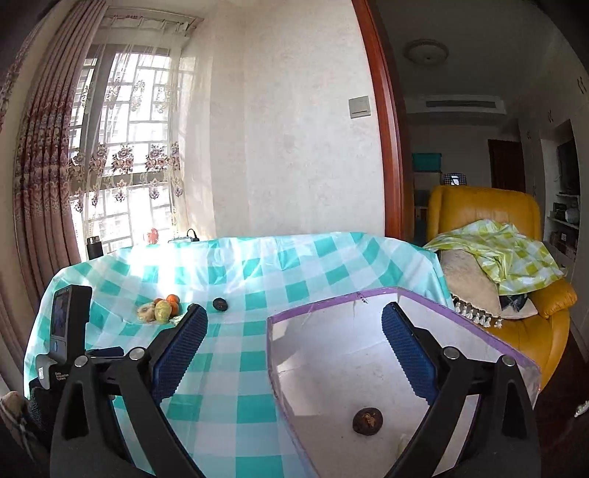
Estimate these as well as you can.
Tell me the distance from the camera to the yellow sofa @ x=485, y=204.
Answer: Approximately 95.1 cm
Tell me the distance from the camera to point x=304, y=139.
Answer: Approximately 94.0 cm
Tell me the distance from the camera to the box @ x=368, y=298.
Answer: Approximately 36.8 cm
